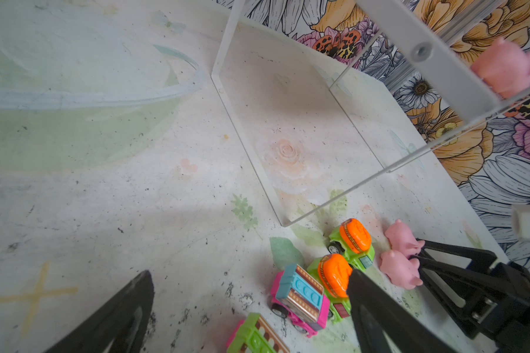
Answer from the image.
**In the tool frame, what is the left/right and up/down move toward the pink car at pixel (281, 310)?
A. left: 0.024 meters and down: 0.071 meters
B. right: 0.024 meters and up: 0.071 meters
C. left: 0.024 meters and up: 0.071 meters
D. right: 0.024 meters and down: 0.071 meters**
D. right: 0.024 meters and down: 0.071 meters

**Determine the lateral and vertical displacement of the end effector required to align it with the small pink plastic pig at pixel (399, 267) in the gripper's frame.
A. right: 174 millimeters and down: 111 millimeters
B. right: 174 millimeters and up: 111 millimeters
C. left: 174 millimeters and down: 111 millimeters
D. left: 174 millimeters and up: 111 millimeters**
A. right: 174 millimeters and down: 111 millimeters

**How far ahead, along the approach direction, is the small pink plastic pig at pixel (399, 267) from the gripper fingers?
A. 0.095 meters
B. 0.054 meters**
A. 0.095 meters

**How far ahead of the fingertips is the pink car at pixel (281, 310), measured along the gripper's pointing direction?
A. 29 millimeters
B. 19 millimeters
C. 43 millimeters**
A. 29 millimeters

